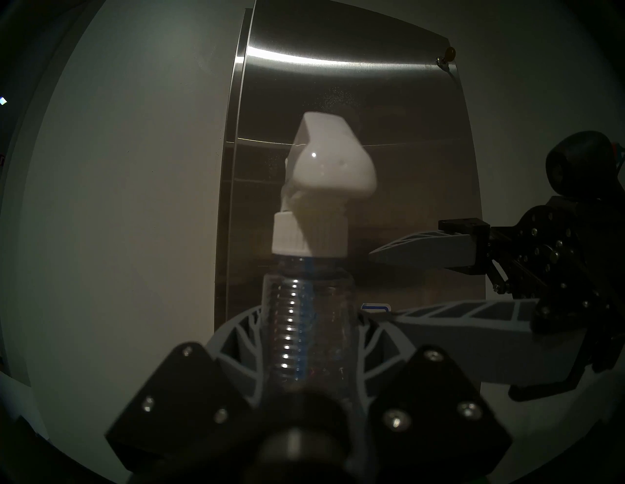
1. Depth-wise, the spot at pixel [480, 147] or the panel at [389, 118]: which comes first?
The panel at [389, 118]
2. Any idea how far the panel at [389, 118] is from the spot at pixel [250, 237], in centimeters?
~20.9 centimeters
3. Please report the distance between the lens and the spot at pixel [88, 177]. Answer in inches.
~9.3 inches
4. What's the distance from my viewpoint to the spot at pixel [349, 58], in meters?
~0.263 meters
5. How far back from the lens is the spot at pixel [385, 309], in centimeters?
~24.4 centimeters
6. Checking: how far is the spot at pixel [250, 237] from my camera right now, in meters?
~0.223 meters
